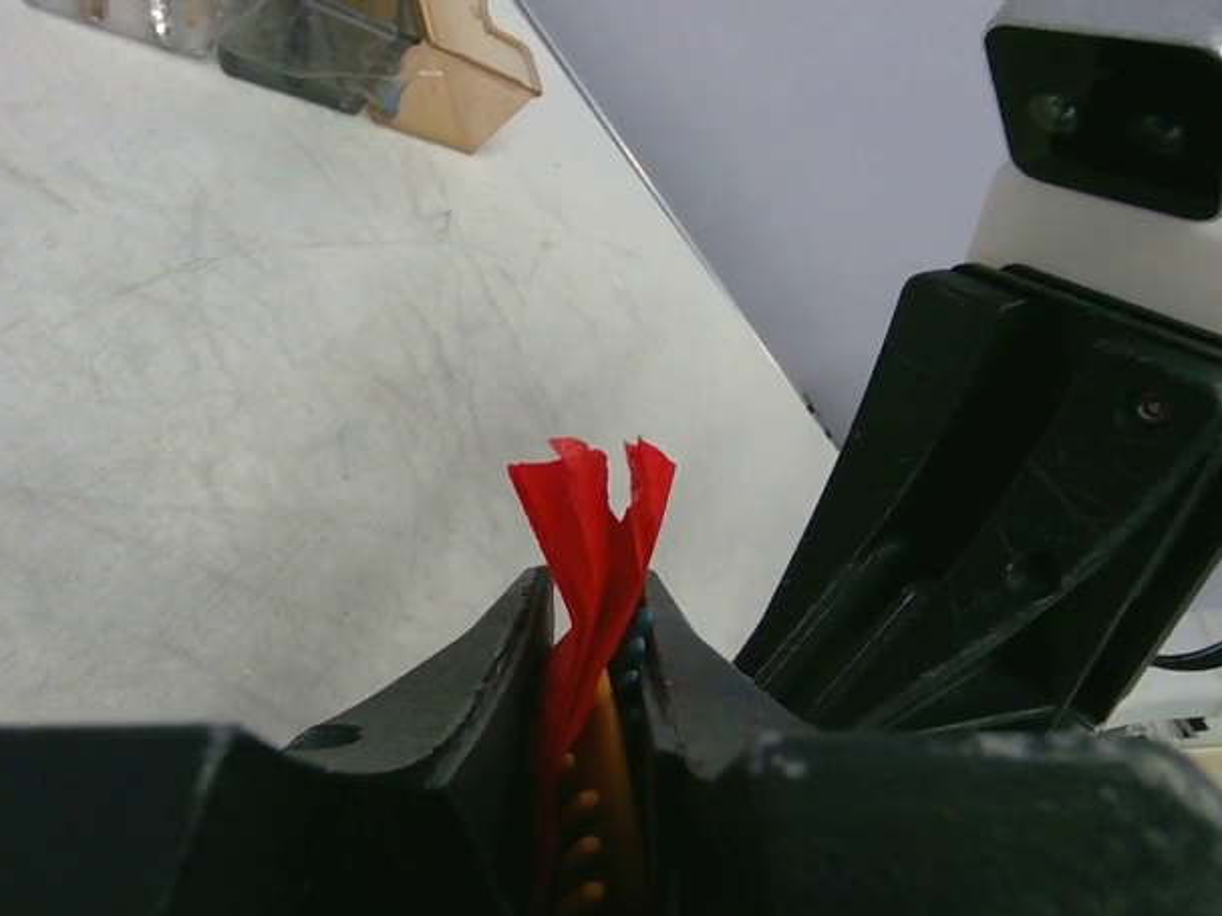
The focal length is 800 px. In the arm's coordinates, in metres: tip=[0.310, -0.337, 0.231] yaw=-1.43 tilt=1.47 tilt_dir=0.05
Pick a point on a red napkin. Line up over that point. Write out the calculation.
Red napkin: at (596, 552)
Spot straight below the gripper: (203, 758)
Gap right in the image ≈ -0.030 m, ignoring height (the point only appears right of the landing spot because of the viewpoint)
Gap up in the image ≈ -0.016 m, ignoring height (the point only appears above the landing spot because of the viewpoint)
Image right, in the arm's axes = (cos(yaw), sin(yaw)) = (cos(-1.43), sin(-1.43)) = (0.140, -0.990)
Image up, in the arm's axes = (-sin(yaw), cos(yaw)) = (0.990, 0.140)
Move = gap right * image right + gap up * image up = -0.030 * (0.140, -0.990) + (-0.016) * (0.990, 0.140) = (-0.020, 0.027) m
Target = tip + move = (0.310, -0.337) + (-0.020, 0.027) = (0.290, -0.310) m
Distance to move = sqrt((-0.020)^2 + 0.027^2) = 0.034 m
Lined up already (within 0.02 m)? 0.034 >= 0.02, so no
